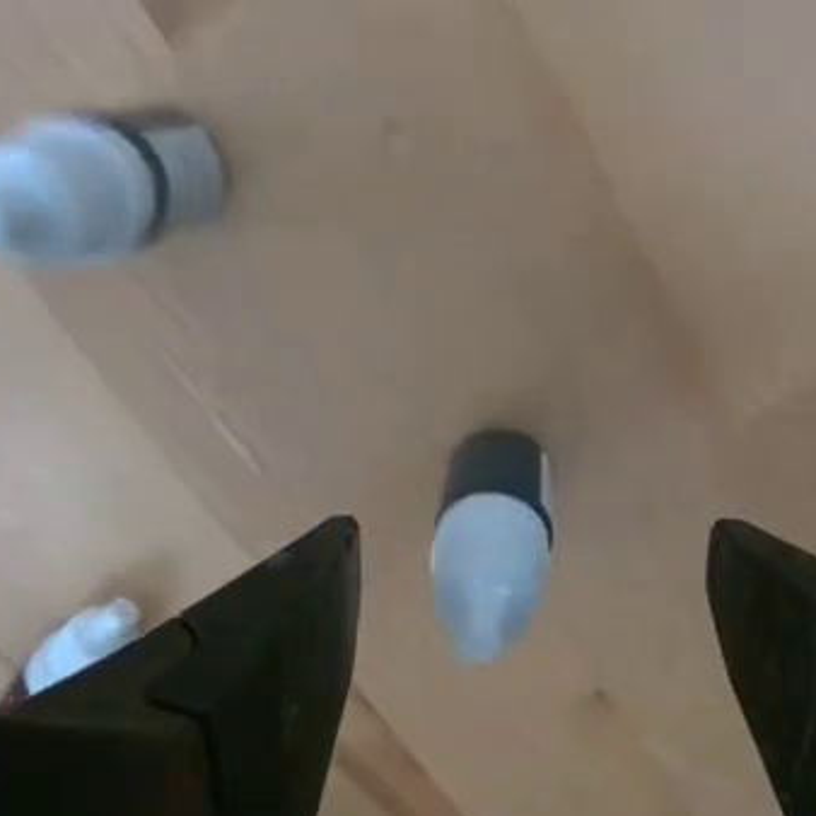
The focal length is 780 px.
Q1. Confirm or deny: the white cap near <491, 556> is wider than 1 in.
A1. no

Q2. Where along the depth axis is the small white-capped bottle near <100, 628>, counting from the camera? [inches] Just the number.
A2. 6.0

Q3. Can u tell how long the white cap near <491, 556> is
[inches] Just the number.
A3. 0.9

Q4. The small white-capped bottle near <100, 628> is how far from the white cap near <491, 556>? [inches] Just the number.
A4. 3.6

